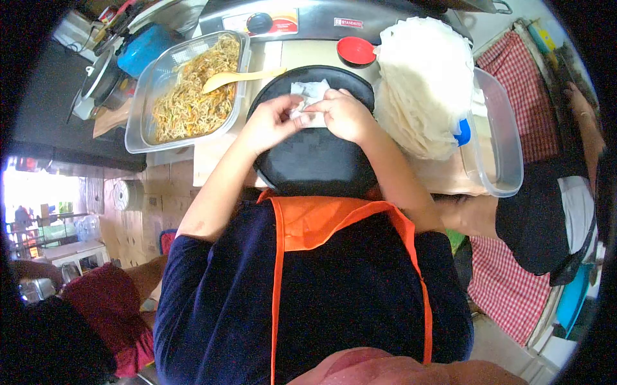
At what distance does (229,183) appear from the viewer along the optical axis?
0.974 feet

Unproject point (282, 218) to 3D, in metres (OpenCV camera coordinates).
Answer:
(-0.037, 0.029, 0.274)

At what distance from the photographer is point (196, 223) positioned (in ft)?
0.905

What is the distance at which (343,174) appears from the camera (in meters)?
0.395

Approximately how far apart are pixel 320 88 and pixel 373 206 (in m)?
0.264

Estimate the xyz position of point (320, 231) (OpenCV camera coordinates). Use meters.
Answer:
(0.015, 0.045, 0.261)

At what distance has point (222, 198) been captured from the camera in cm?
29.1

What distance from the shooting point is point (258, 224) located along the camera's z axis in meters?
0.316

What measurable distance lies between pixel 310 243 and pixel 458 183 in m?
0.403

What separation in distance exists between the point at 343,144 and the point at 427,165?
19.3cm

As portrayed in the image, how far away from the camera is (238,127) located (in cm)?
37.7

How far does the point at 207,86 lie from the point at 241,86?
0.068m

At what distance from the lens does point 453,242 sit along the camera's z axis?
1.036m

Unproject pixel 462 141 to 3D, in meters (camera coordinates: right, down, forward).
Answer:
(0.313, -0.115, 0.305)

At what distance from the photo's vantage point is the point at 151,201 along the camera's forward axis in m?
1.023

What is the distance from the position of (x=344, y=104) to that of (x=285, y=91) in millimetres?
150

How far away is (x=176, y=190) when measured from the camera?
1044 millimetres
